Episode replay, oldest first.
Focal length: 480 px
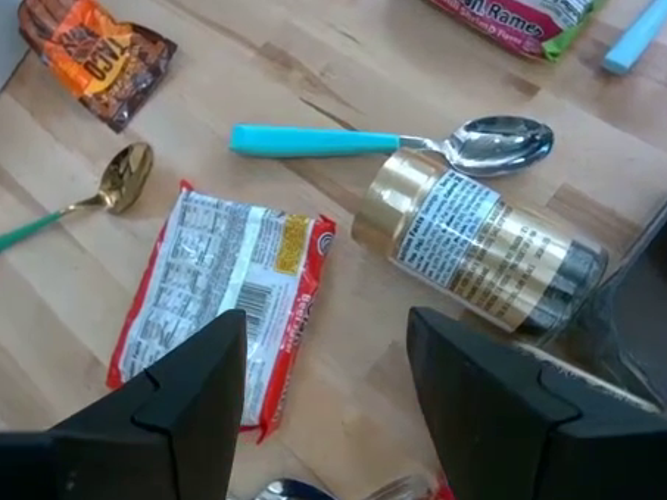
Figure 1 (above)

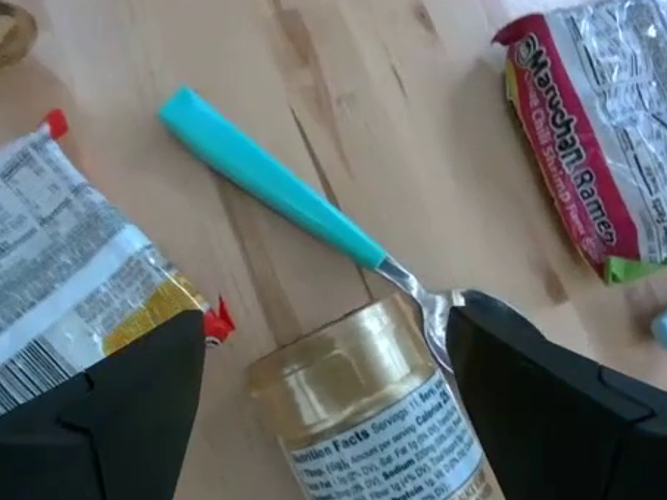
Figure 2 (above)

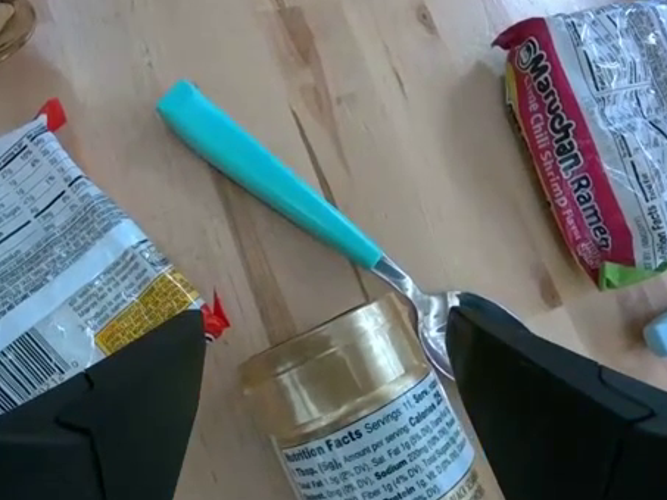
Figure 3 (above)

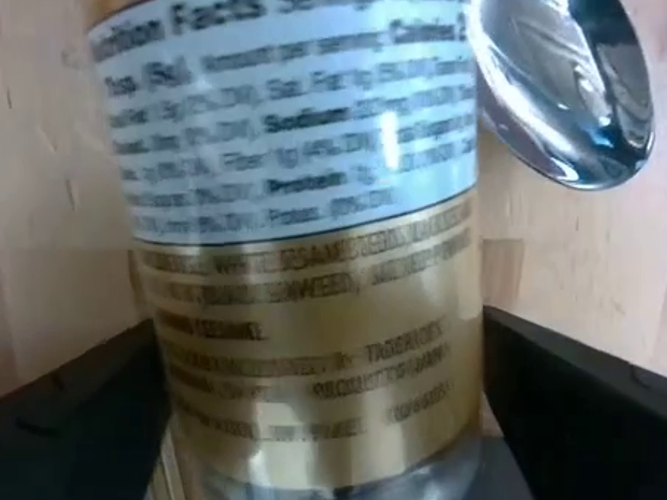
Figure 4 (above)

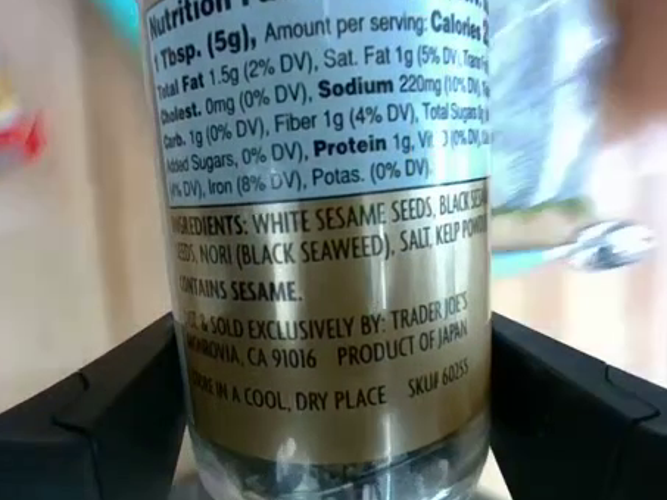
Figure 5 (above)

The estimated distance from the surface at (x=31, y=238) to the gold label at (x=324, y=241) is 15.5 cm.
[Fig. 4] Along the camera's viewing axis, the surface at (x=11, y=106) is 9.9 cm out.
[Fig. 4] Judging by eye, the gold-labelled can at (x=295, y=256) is 6.1 cm from the camera.
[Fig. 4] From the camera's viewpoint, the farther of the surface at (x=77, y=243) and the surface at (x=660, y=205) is the surface at (x=660, y=205).
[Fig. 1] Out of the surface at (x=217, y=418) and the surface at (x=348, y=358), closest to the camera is the surface at (x=217, y=418).
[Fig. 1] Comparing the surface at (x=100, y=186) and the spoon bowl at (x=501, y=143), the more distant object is the surface at (x=100, y=186).
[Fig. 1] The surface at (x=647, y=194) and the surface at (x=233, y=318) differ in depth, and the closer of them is the surface at (x=233, y=318).
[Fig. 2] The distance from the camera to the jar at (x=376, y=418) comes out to 13.5 cm.
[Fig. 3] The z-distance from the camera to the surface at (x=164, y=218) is 19.0 cm.
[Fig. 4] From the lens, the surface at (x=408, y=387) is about 7.0 cm away.
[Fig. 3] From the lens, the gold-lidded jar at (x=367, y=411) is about 13.5 cm away.
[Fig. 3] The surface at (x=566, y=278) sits 23.0 cm from the camera.
